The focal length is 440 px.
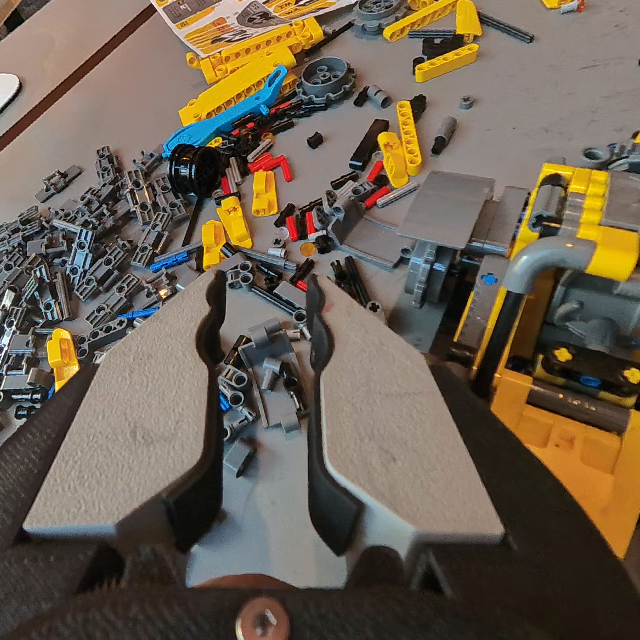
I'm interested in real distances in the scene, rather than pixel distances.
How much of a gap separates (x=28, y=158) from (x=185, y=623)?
394 mm

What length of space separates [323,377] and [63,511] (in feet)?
0.168

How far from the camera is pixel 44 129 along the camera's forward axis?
1.139ft

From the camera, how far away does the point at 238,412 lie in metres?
0.202

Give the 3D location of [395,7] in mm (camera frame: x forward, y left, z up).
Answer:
(314, -50, 217)

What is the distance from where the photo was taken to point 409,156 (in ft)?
0.833

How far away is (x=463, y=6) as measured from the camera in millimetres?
310

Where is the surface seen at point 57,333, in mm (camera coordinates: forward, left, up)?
(225, 144, -7)

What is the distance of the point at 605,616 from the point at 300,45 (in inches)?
13.69

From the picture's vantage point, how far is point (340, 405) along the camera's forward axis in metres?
0.085

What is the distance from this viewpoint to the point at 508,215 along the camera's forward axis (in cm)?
16.7

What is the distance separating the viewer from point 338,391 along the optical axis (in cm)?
8.8

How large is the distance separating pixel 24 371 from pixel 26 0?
108.83 inches

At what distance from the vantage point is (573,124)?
256mm

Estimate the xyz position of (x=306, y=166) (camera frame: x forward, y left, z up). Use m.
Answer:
(0.274, 0.010, 0.095)

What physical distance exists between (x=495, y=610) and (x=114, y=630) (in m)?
0.046

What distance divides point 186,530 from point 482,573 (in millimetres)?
44

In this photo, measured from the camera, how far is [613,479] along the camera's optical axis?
12.5 centimetres
